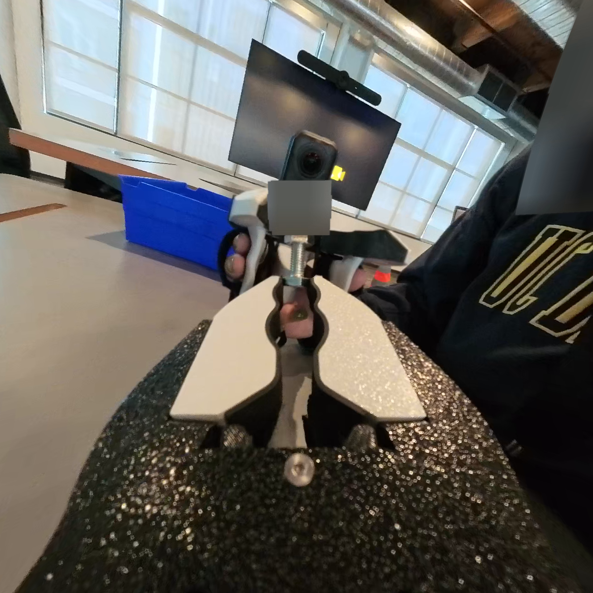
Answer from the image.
In the actual world, the spot at pixel 91,81 is how far from the dark monitor at pixel 308,122?
1. 161.1cm 2. 799.1cm 3. 274.7cm 4. 468.5cm
3
Depth of the dark sweatshirt at pixel 500,288 from the viewer?
1. 199.5cm 2. 48.1cm 3. 23.6cm 4. 97.9cm
3
How much distance separates the camera from the silver bolt at pixel 297,263?
1. 40.4cm 2. 12.6cm 3. 27.4cm 4. 18.6cm
2
What is the true 3D distance from the dark sweatshirt at pixel 500,288 to the spot at pixel 170,14?
1. 994.1cm 2. 453.6cm 3. 671.5cm 4. 306.4cm
2
Distance of the spot at pixel 170,14 from the lens?
1. 289.7cm 2. 494.2cm
1
depth of the blue bin at pixel 173,212
1. 67.7cm 2. 39.4cm
2
